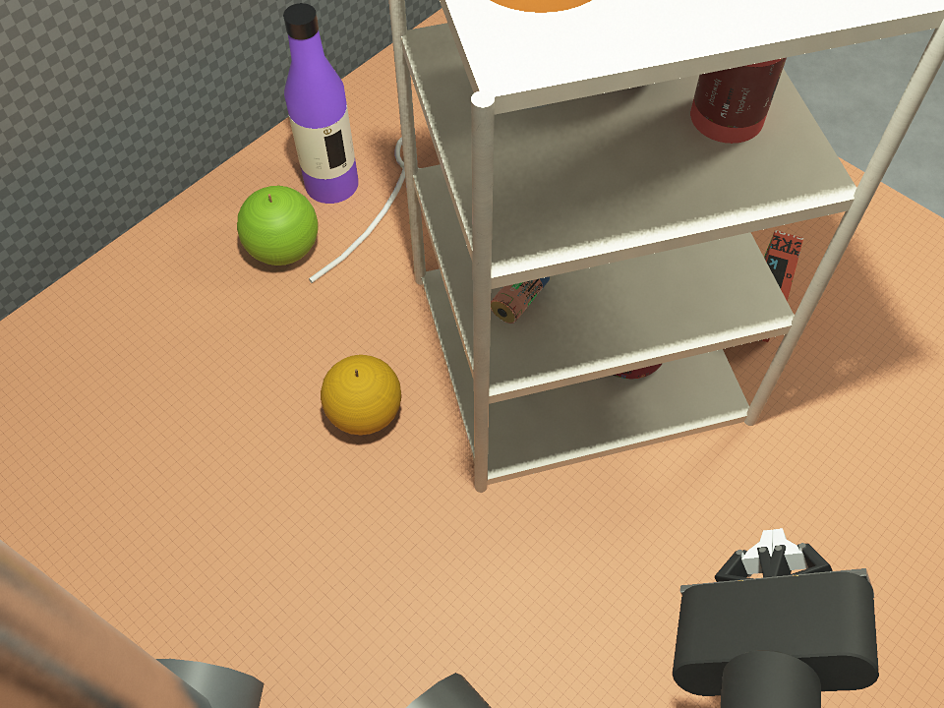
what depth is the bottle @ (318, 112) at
The depth is 96.8cm.

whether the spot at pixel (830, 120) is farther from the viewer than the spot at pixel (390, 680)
yep

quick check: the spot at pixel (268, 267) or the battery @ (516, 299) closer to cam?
The battery @ (516, 299), I think.

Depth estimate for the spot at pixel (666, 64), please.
Approximately 51.1cm.

